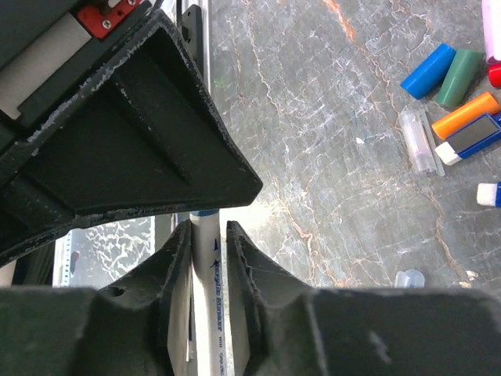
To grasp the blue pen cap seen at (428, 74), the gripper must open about 15 mm.
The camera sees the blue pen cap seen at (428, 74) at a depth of 199 mm.
